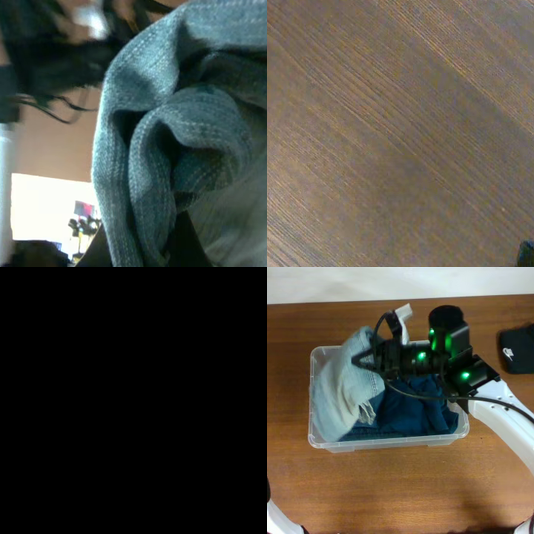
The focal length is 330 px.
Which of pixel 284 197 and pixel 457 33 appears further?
pixel 457 33

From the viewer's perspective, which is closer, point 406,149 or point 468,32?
point 406,149

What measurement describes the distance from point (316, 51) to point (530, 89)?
23.1 centimetres

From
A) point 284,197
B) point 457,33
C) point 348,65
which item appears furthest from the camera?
point 457,33

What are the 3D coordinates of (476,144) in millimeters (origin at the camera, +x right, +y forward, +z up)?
(77, 360, -12)

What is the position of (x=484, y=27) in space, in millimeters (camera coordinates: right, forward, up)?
(88, 376, 114)

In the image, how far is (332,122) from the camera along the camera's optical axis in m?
0.333

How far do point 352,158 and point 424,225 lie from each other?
0.099 meters

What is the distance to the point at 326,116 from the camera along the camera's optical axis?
13.10 inches

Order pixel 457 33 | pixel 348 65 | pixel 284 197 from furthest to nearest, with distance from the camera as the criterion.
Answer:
pixel 457 33 → pixel 348 65 → pixel 284 197

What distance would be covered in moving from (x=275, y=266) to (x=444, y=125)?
0.723ft

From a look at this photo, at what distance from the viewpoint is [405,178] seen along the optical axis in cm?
34.2

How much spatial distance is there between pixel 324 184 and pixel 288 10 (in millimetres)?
183

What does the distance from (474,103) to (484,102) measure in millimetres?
11

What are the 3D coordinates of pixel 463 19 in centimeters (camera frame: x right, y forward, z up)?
(6.6, 37.3, 12.3)

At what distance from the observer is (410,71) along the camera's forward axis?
1.164ft

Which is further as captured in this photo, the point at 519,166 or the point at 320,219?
the point at 519,166

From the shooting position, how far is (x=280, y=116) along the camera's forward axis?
324mm

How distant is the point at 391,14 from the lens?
0.357 metres

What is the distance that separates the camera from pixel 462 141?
0.358 m

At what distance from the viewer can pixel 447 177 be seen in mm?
351

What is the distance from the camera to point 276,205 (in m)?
0.314

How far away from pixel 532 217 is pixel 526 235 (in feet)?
0.066
